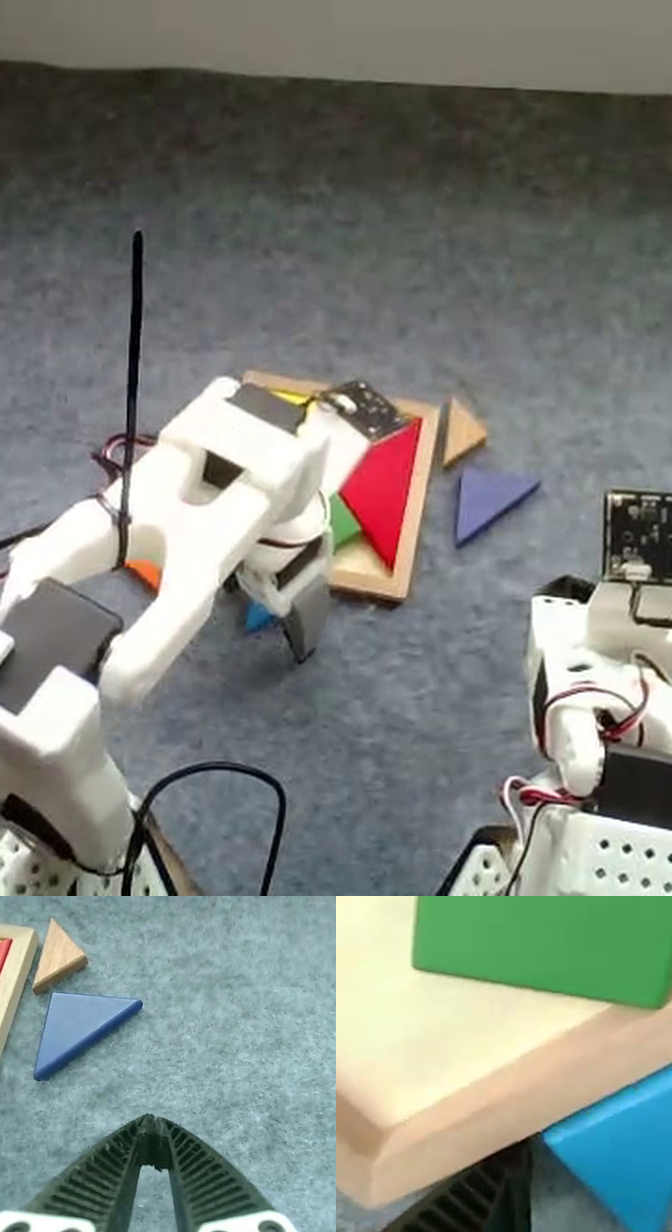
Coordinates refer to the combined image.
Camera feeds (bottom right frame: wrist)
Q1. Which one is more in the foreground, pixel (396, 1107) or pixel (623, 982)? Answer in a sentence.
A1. Pixel (623, 982) is nearer the lens.

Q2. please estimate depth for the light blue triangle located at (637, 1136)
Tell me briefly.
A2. Roughly 0.104 m from the viewpoint.

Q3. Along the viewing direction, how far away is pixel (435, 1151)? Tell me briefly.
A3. 0.109 m.

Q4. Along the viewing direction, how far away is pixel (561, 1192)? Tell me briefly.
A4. About 0.125 m.

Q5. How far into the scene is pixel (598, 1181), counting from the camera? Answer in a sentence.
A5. It's 0.110 m away.

